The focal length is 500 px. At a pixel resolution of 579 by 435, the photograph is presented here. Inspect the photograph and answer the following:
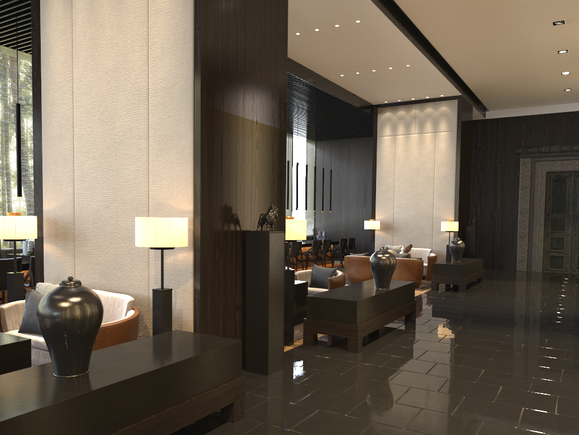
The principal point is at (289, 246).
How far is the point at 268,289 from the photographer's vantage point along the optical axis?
4162mm

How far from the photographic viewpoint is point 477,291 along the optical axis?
950cm

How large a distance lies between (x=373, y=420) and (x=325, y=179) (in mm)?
13661

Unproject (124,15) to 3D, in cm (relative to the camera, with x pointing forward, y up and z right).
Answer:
(419, 193, -138)

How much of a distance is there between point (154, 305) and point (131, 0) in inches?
99.5

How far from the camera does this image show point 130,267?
14.0ft

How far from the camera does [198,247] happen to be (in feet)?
12.6

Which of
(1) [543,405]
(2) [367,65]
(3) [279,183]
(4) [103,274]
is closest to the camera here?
(1) [543,405]

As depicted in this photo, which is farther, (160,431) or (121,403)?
(160,431)

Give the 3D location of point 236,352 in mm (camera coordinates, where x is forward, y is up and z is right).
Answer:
(3238, -677, -346)

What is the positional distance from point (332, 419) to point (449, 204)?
9212 millimetres

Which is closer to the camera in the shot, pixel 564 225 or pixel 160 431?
pixel 160 431

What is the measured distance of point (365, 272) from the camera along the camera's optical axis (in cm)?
1012

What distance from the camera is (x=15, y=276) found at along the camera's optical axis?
459 centimetres

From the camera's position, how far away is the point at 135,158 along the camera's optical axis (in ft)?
13.7

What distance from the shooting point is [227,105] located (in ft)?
13.3

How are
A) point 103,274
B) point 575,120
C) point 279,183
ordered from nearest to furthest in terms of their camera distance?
point 103,274 < point 279,183 < point 575,120

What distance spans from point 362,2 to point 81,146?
4.20 m

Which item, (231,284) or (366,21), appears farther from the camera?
(366,21)

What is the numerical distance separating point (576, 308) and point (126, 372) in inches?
288

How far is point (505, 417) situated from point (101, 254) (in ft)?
11.4

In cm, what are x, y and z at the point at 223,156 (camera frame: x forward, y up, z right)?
(404, 73, -53)

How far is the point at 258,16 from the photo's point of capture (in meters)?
4.38
